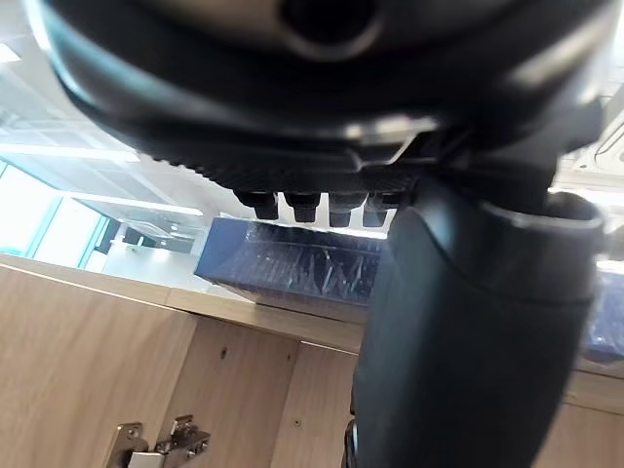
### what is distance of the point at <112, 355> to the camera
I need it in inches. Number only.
7.4

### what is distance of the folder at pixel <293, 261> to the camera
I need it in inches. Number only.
6.5

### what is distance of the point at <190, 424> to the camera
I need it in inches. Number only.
9.4

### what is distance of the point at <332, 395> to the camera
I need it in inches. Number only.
20.5

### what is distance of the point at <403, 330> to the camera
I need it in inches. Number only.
2.3

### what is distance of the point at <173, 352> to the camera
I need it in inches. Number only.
8.4

